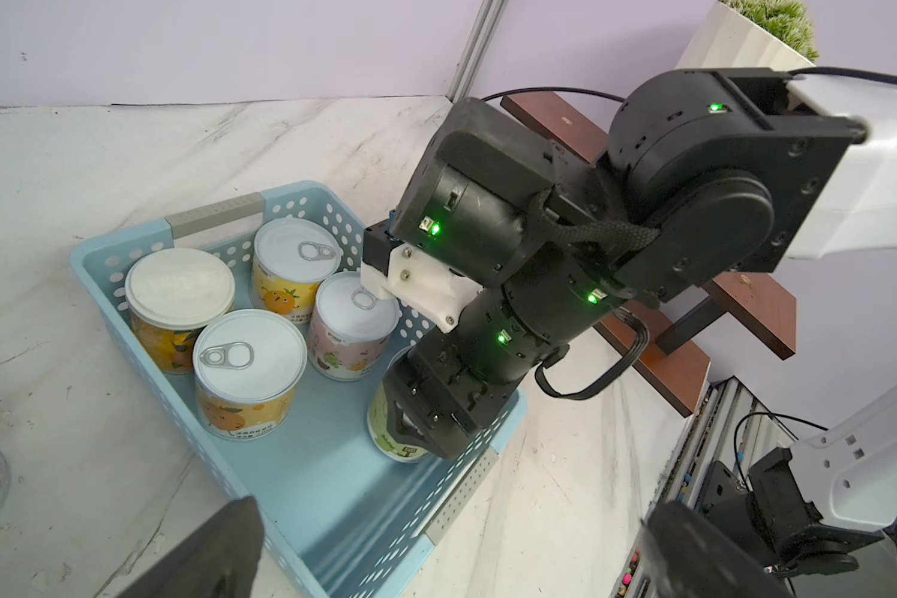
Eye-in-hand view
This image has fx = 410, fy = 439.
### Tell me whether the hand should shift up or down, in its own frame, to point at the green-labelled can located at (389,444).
Down.

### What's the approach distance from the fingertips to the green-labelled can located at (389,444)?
About 190 millimeters.

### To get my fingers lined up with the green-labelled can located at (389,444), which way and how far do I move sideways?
60 millimeters left.

